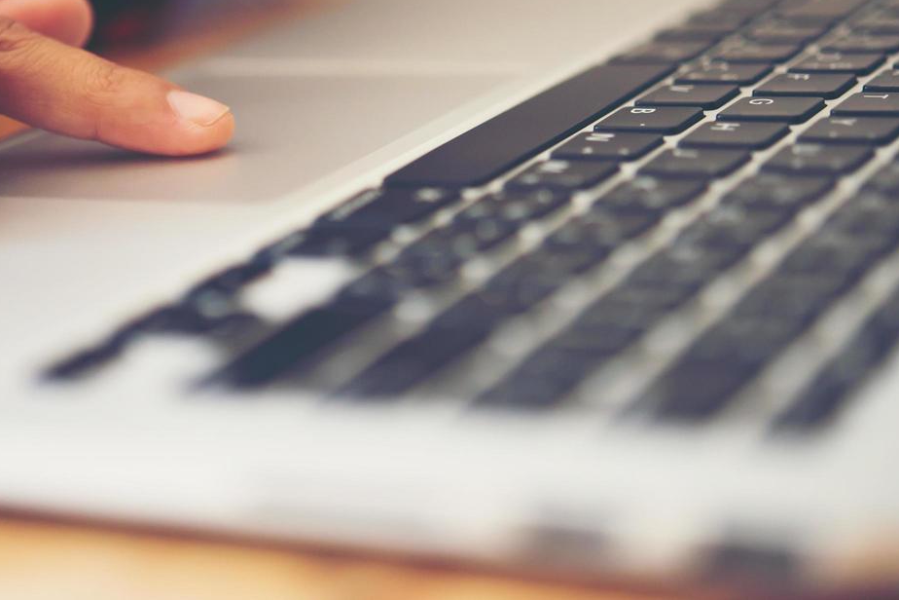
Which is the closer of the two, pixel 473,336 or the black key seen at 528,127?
pixel 473,336
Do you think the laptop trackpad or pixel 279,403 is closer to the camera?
pixel 279,403
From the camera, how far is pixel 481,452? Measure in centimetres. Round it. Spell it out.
thirty centimetres
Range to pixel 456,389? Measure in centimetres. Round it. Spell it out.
thirty-one centimetres
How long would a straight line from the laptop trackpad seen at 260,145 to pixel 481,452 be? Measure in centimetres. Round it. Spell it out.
seventeen centimetres
